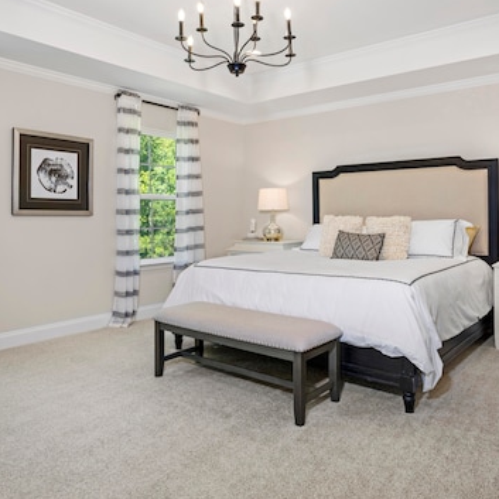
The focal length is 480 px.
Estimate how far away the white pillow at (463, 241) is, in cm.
426.2
